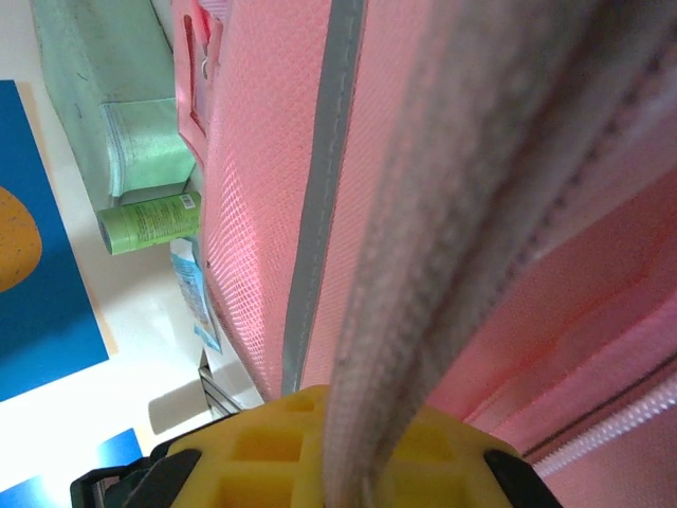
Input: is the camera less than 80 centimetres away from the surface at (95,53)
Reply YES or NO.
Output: YES
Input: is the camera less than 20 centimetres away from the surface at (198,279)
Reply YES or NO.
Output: NO
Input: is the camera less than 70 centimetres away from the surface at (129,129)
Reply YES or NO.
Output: YES
